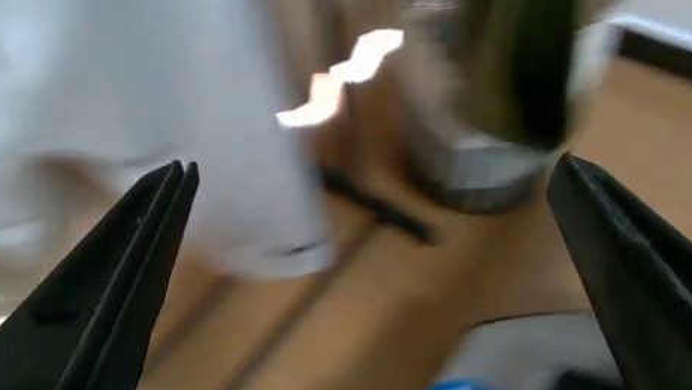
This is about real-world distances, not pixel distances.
The vector from the spot at [183, 345] to the spot at [341, 339] has a length of 26.9 cm.
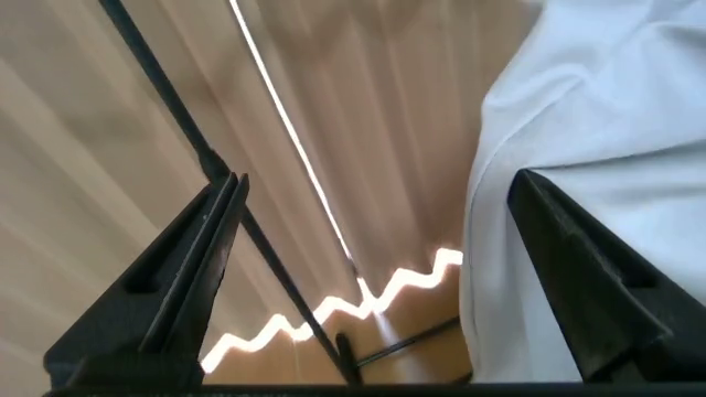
The vector from the spot at [274, 131] to the spot at [189, 161] has a length of 16.9 cm.
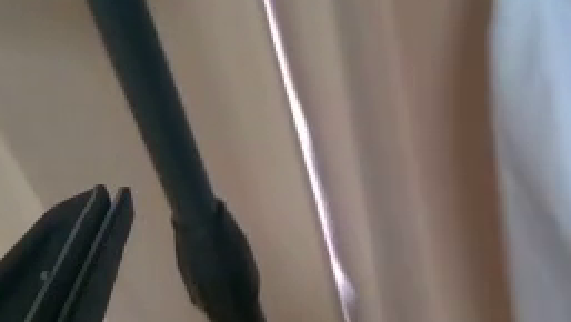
The vector from the spot at [421, 147] to the spot at [16, 214] has a length of 29.6 cm.
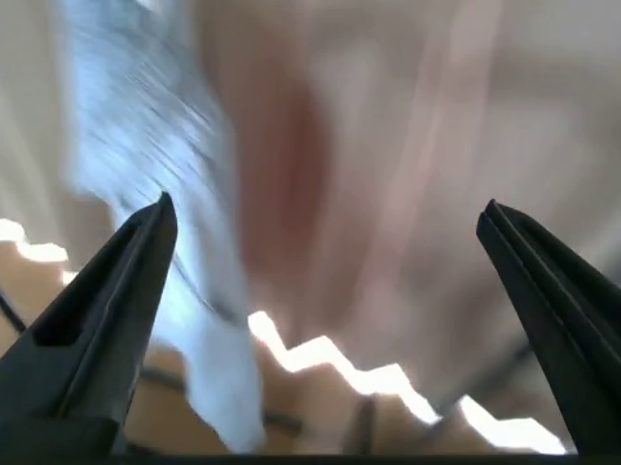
The vector from the spot at [573, 173] to the spot at [1, 311] has a length of 112.7 cm.
